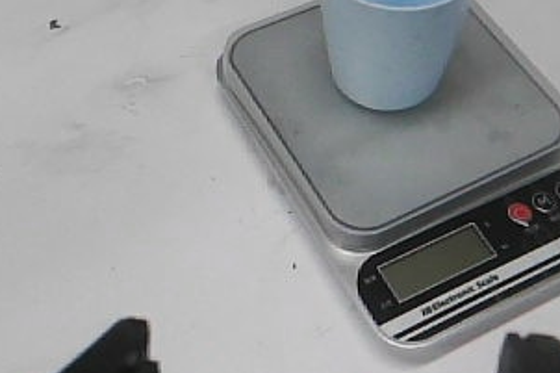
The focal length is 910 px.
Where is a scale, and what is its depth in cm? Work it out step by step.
Location: (460, 208)
Edge pixels: (306, 220), (540, 76)
Size in the image = sqrt((540 - 306)^2 + (220 - 76)^2) = 275 px
True size: about 14.3 cm
Depth = focal length * true size / size in the image = 910 * 14.3 / 275 = 47.3 cm
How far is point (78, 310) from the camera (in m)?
0.426
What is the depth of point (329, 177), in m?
0.432
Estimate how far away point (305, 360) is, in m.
0.414
